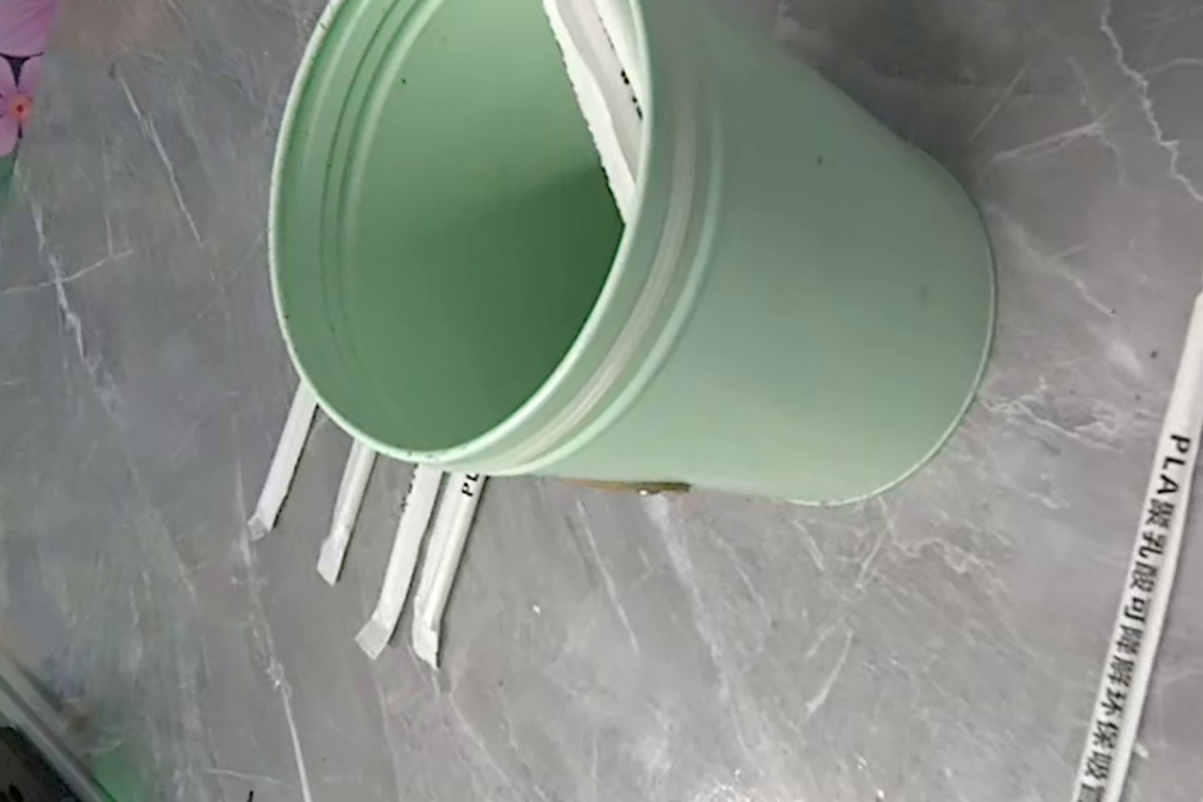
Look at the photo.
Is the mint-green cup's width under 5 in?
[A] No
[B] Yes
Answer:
[B] Yes
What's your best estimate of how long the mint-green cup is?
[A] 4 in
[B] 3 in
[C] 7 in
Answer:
[C] 7 in
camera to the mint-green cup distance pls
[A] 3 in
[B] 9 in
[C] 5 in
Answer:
[B] 9 in
